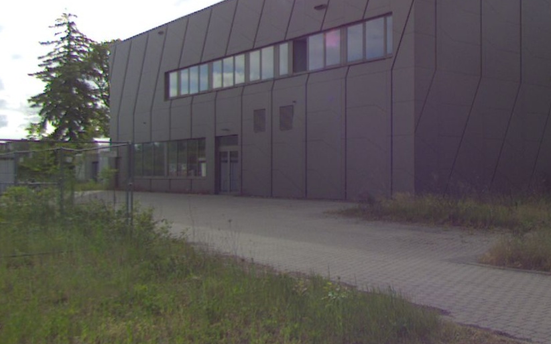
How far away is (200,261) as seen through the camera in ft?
29.7

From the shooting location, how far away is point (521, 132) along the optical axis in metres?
27.6

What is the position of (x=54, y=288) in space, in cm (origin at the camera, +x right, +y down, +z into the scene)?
(-269, 139, 858)

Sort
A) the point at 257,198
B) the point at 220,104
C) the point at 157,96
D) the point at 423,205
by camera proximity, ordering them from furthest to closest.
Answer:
the point at 157,96 → the point at 220,104 → the point at 257,198 → the point at 423,205

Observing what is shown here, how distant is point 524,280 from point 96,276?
18.8 ft

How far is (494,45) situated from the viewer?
86.8 ft

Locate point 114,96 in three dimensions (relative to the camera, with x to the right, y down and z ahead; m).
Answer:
(-10.87, -4.95, 47.18)

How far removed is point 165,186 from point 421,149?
20323 mm

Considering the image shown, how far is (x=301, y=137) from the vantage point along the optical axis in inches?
1163

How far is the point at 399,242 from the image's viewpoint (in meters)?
12.9

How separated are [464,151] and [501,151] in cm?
227

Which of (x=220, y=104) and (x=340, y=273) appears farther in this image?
(x=220, y=104)

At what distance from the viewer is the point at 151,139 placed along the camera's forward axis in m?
43.1

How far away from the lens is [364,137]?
2618 centimetres

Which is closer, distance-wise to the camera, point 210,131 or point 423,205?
point 423,205

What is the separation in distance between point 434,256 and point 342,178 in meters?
16.5

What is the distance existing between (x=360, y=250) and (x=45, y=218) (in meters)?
5.79

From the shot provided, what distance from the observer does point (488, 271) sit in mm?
9308

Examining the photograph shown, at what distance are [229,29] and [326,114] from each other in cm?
931

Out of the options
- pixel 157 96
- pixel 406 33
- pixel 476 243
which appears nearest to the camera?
pixel 476 243

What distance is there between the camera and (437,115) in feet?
80.6

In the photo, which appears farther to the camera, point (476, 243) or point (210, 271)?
point (476, 243)

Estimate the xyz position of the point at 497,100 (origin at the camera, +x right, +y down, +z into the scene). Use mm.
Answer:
(9186, -2836, 26688)
